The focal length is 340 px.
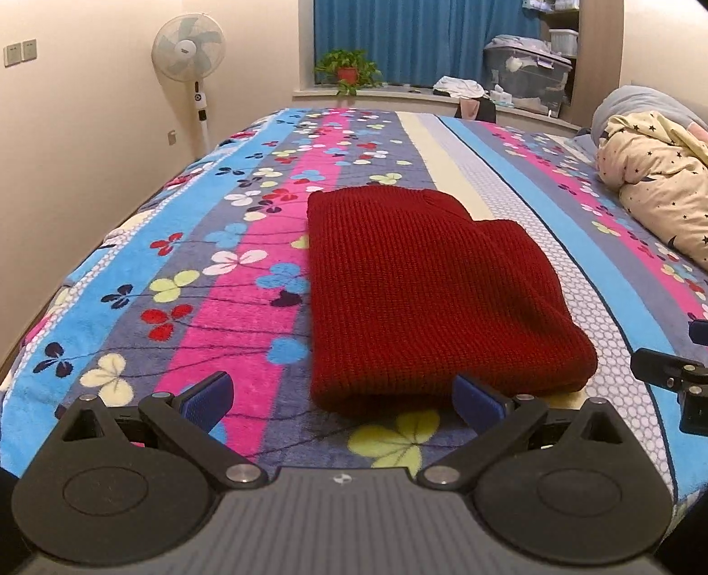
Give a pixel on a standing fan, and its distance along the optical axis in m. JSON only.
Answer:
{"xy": [189, 50], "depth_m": 1.349}

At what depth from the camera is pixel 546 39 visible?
6.081 feet

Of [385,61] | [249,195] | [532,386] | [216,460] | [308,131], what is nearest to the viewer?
[216,460]

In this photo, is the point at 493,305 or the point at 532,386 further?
the point at 493,305

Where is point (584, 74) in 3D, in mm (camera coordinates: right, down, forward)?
(1579, -1453, 1536)

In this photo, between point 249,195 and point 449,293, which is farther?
point 249,195

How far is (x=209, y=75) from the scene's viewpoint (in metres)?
1.661

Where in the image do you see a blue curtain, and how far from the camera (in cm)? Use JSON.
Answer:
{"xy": [418, 36], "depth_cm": 204.1}

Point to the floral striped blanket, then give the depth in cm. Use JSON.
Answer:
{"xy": [173, 272], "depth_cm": 40.3}

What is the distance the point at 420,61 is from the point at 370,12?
1.848 feet

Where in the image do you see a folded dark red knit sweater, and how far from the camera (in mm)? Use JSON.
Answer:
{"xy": [427, 290], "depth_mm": 276}

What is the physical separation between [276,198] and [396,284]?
40.0 centimetres

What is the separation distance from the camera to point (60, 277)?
99.1cm

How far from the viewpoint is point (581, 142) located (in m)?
1.302

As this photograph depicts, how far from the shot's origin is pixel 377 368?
0.744 feet

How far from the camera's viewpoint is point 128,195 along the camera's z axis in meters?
1.420

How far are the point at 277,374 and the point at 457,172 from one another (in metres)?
0.680

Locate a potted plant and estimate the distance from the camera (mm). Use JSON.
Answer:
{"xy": [348, 70], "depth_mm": 1898}

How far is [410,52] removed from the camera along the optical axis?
84.26 inches

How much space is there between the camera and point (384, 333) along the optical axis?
250 millimetres

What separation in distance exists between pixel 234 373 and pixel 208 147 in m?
2.050

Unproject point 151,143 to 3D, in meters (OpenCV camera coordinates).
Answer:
(-1.149, -0.828, 1.546)

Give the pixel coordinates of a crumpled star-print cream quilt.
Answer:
(663, 195)
